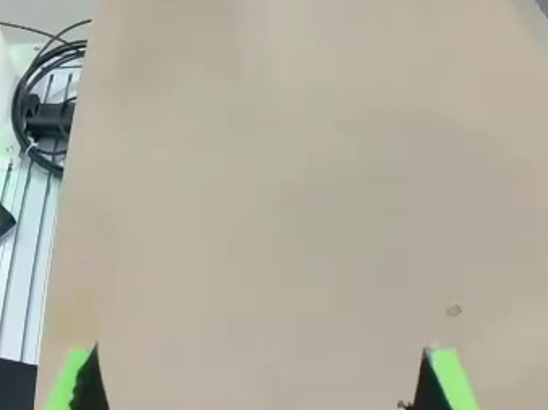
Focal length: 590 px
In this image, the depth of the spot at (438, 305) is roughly 49.4 cm.
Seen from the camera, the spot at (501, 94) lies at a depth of 66.4 cm.
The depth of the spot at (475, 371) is 46.0 cm.
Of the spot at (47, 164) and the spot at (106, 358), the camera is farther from the spot at (47, 164).
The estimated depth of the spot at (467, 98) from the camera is 65.2 cm.
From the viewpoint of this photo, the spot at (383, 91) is 64.5 cm away.
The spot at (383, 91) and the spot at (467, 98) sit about 10.5 cm from each other.
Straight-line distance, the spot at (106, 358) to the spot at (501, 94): 53.6 cm.
